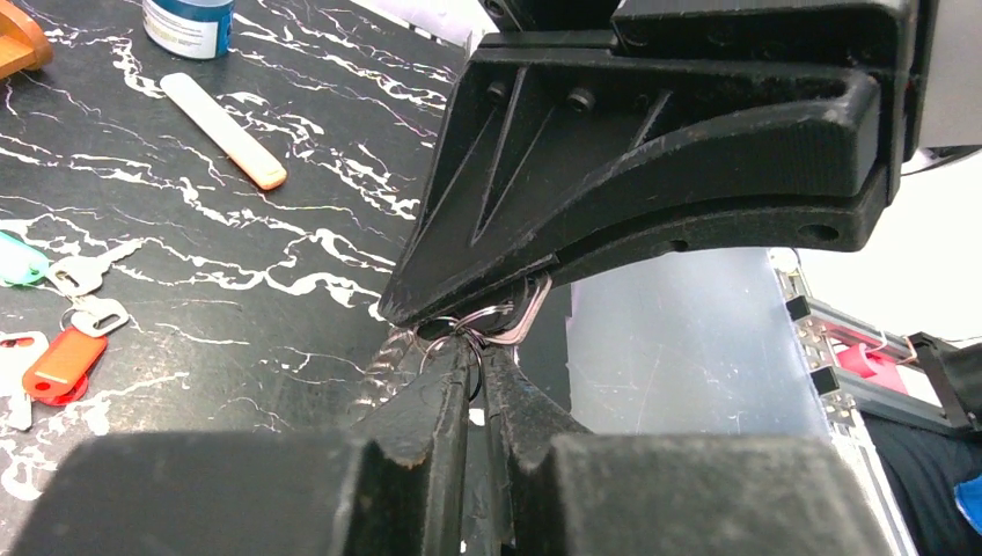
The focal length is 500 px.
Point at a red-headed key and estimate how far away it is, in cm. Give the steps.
Pixel: (70, 358)
Endpoints: (47, 349), (81, 378)
Size in pixels = √((81 − 47)² + (378 − 349)²) = 45 px
Actual size ≈ 2.4 cm
Depth = focal length × actual size ÷ size in pixels = 500 × 2.4 ÷ 45 = 26.7 cm
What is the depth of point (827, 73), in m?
0.080
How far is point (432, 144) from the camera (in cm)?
50.8
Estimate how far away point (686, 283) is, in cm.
60.4
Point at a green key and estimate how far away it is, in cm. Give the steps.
Pixel: (26, 266)
Endpoints: (24, 243), (24, 284)
Size in pixels = 284 − 243 = 41 px
Actual size ≈ 2.4 cm
Depth = focal length × actual size ÷ size in pixels = 500 × 2.4 ÷ 41 = 29.3 cm
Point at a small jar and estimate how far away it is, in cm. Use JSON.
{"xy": [182, 31], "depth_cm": 39.6}
